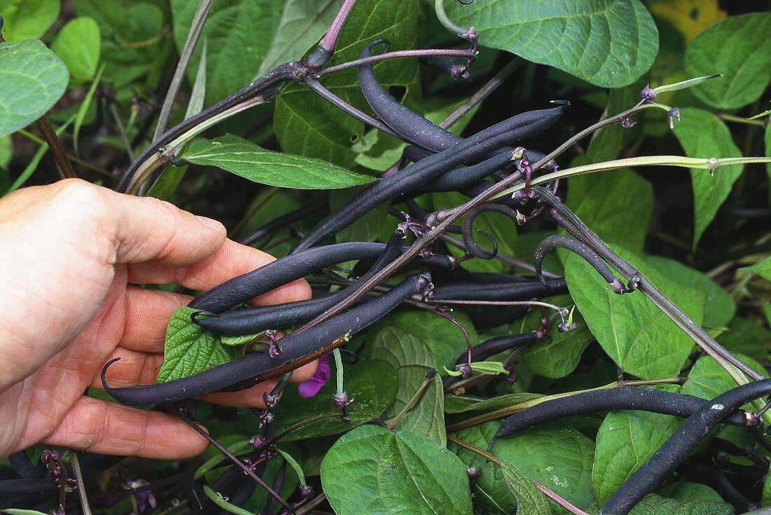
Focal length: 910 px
> Judging from the image, how far is the dark purple bean pod at (263, 359) from the broad green leaf at (269, 165)?
~8.0 cm
> What's the difference between how far point (647, 322) is and how far point (36, 98) is from the camera?
~7.5 cm
> Depth estimate for the dark purple bean pod at (263, 359), please.
~37.2 cm
> Estimate, in the real 3D scene, the distance from point (647, 322) to point (16, 63).
~28.6 cm
